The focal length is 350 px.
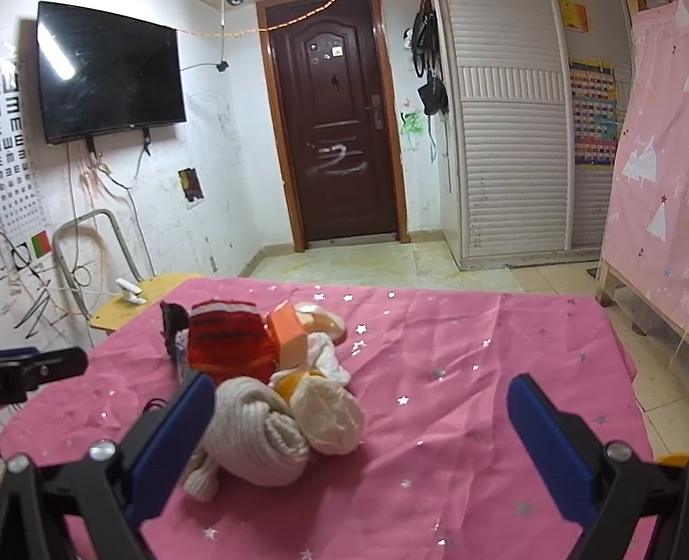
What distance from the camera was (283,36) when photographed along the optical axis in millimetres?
2179

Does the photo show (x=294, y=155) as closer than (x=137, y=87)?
No

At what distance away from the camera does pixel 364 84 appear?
2.315 meters

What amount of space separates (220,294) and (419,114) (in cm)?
229.7

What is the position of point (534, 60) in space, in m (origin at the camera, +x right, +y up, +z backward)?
(1.072, 1.267, -1.515)

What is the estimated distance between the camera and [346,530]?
0.161m

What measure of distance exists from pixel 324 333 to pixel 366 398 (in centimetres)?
9.1

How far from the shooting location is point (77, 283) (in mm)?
965

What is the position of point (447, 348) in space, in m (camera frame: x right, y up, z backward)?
(0.091, -0.062, -0.302)

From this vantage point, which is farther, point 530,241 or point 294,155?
point 294,155

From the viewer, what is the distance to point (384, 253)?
8.400ft

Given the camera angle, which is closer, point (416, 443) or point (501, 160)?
point (416, 443)

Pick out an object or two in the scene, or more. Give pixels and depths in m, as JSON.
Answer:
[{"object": "white socks", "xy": [256, 436], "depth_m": 0.171}, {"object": "orange box", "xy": [288, 341], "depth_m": 0.274}]

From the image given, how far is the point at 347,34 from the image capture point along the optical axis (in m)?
2.150

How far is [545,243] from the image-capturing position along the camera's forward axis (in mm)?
1984

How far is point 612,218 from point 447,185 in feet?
3.626

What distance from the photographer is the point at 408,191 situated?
257.1 centimetres

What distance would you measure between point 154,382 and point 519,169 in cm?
207.0
